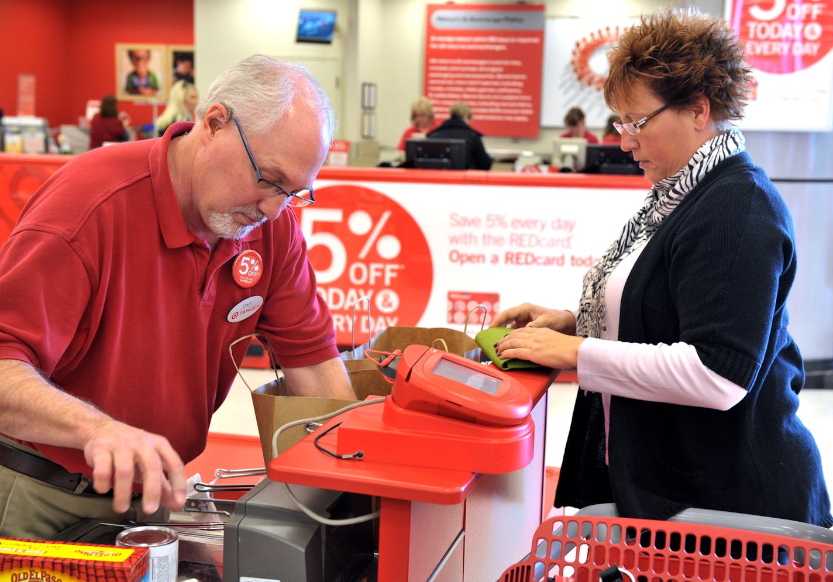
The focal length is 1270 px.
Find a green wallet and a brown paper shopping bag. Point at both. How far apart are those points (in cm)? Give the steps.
Green wallet: pixel (490, 350), depth: about 181.2 cm
Brown paper shopping bag: pixel (300, 407), depth: about 176.9 cm
Gap in the image plane: about 27.6 cm
Depth gap = 181.2 - 176.9 = 4.3 cm
Straight-line distance = sqrt(gap in the image plane^2 + depth gap^2) = sqrt(27.6^2 + 4.3^2) = 27.9 cm
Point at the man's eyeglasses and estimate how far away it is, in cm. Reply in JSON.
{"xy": [291, 196], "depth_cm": 173.2}
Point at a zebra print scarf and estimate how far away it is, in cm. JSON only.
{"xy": [649, 225], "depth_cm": 184.1}
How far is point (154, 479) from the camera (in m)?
1.405
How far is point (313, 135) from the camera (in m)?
1.689
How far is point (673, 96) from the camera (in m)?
1.736
